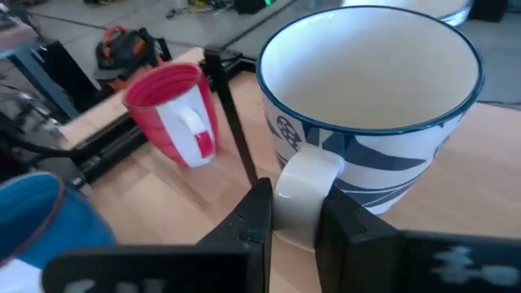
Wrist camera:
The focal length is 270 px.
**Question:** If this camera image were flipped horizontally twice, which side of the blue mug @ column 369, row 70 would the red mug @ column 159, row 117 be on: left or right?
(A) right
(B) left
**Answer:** B

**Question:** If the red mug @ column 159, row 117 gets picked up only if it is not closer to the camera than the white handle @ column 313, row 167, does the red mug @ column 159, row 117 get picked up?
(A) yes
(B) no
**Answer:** A

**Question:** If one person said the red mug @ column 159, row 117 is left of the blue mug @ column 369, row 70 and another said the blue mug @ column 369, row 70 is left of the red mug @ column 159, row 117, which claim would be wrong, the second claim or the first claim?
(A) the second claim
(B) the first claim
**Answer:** A

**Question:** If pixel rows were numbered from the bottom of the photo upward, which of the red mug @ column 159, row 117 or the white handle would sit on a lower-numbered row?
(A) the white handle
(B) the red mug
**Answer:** A

